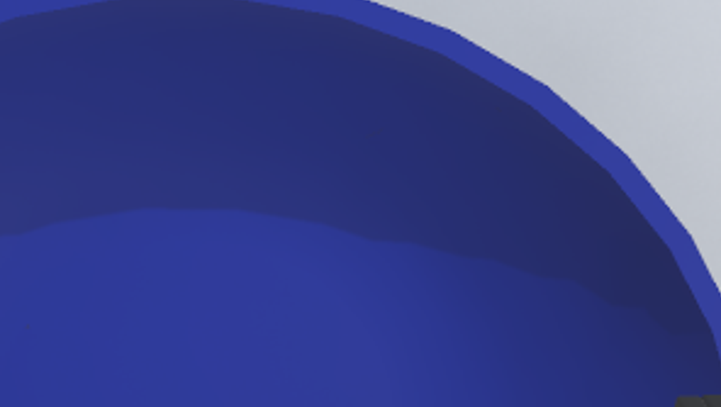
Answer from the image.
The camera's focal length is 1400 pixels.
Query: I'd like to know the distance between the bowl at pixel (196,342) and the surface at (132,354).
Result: About 1.0 centimeters.
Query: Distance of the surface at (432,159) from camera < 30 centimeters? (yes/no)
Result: Yes.
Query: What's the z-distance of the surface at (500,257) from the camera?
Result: I'd say 20.4 centimeters.
